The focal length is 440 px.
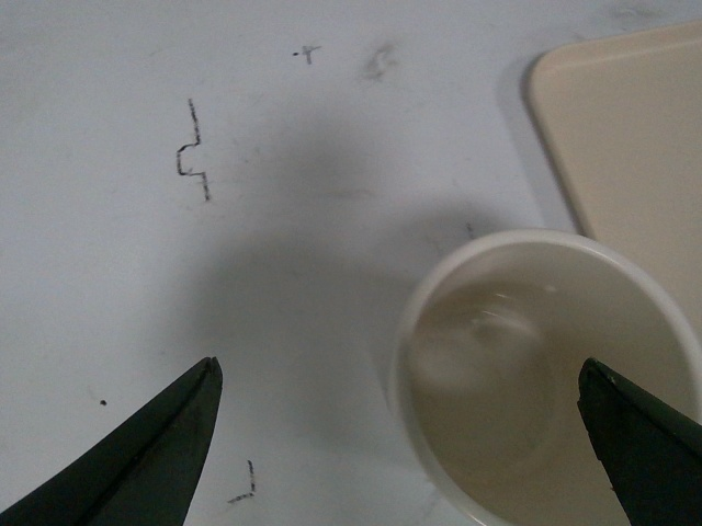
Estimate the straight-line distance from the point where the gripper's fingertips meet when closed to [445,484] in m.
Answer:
0.05

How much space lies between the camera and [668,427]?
0.08 m

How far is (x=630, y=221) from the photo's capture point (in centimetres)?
23.7

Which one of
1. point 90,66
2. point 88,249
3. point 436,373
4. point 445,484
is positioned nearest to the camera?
point 445,484

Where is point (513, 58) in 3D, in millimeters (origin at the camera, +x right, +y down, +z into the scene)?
(104, -134, 275)

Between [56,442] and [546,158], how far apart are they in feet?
0.96

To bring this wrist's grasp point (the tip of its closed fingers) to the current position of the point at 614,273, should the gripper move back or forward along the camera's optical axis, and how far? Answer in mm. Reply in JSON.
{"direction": "forward", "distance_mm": 42}

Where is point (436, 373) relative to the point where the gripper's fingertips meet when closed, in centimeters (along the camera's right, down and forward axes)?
(3.2, 2.9, 11.0)

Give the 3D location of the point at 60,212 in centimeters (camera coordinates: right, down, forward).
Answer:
(-16.0, -3.2, 24.0)

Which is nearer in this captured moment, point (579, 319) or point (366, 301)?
point (579, 319)

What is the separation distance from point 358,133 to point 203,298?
0.421 feet

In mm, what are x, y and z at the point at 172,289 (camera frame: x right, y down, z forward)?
(-92, 10, 225)

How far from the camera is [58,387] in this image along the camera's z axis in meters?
0.21

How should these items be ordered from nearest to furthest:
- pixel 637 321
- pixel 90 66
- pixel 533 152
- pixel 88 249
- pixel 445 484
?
pixel 445 484 → pixel 637 321 → pixel 88 249 → pixel 533 152 → pixel 90 66

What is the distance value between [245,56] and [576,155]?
8.28 inches

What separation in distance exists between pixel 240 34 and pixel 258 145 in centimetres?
8.7

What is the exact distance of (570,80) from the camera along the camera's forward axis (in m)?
0.27

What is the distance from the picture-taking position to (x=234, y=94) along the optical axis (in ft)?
0.87

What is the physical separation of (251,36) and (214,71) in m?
0.04

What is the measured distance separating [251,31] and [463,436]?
10.72 inches

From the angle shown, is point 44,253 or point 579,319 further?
point 44,253

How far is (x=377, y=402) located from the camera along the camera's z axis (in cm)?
20.8

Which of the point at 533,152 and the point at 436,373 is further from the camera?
the point at 533,152

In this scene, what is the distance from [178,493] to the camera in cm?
8.3

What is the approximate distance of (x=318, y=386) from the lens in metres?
0.21

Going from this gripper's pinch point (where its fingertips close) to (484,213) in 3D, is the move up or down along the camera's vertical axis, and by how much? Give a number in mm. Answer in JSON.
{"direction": "up", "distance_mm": 52}

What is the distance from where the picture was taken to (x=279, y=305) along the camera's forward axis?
0.22 meters
